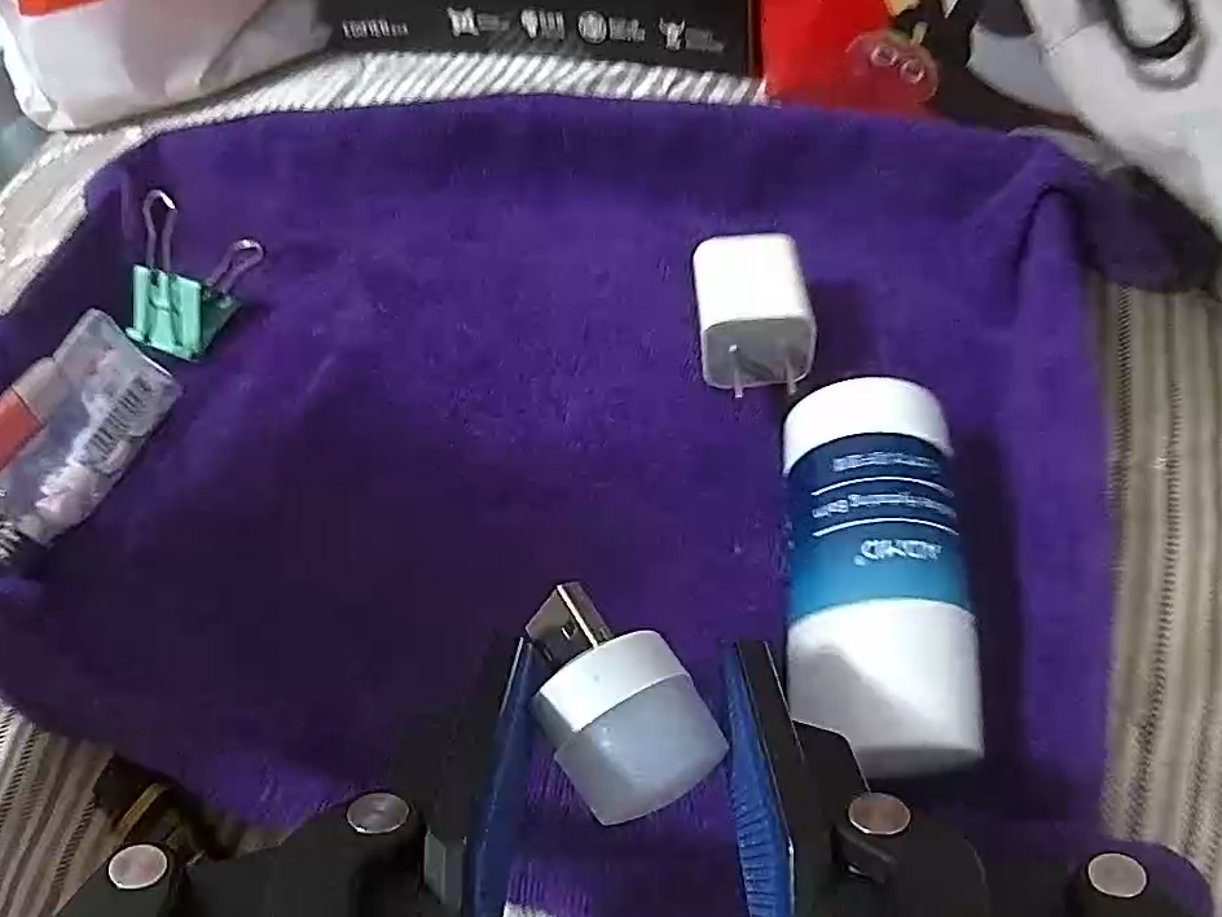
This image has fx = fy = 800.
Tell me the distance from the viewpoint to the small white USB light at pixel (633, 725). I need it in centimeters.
Around 10.6 centimeters

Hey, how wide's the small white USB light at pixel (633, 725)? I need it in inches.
Around 0.9 inches

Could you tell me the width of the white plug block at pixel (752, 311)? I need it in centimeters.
Around 2.7 centimeters

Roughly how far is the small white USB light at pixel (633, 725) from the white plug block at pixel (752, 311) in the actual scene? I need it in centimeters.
Around 10.9 centimeters

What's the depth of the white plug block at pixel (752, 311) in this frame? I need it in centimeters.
Around 18.3 centimeters

